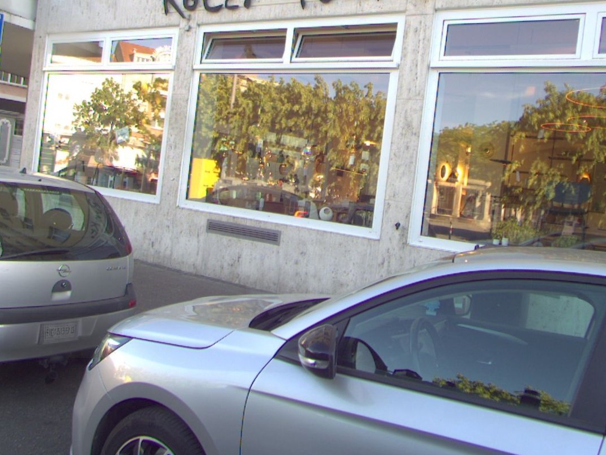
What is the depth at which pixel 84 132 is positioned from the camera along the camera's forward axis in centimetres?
1094

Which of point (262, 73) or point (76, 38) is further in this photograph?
point (76, 38)

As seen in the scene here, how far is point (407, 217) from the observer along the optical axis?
6.41 metres

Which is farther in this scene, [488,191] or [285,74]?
[488,191]

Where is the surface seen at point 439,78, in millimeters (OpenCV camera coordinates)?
(1550, -1637, 6275)

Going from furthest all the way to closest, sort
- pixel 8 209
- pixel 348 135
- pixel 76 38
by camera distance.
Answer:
pixel 348 135
pixel 76 38
pixel 8 209

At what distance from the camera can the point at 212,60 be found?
8055mm

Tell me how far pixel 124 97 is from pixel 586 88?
28.8 feet

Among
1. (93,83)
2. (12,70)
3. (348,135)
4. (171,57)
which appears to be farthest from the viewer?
(12,70)

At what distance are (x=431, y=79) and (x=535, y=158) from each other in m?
13.7

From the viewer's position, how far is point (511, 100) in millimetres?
11003

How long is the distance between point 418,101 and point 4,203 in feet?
14.5

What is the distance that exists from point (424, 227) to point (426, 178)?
1.78ft

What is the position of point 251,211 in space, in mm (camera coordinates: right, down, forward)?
(-690, -217, 7558)

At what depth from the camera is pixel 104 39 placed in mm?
9219

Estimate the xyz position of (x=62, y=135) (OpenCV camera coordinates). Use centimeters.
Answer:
(-439, -162, 1021)

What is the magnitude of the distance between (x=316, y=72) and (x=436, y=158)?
1.90m

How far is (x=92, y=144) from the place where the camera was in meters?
10.1

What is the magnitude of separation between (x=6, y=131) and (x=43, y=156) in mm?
18049

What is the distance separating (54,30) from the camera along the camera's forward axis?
982cm

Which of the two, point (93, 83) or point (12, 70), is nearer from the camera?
point (93, 83)

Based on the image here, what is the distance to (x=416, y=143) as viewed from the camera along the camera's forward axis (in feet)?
20.8

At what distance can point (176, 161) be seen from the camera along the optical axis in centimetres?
829
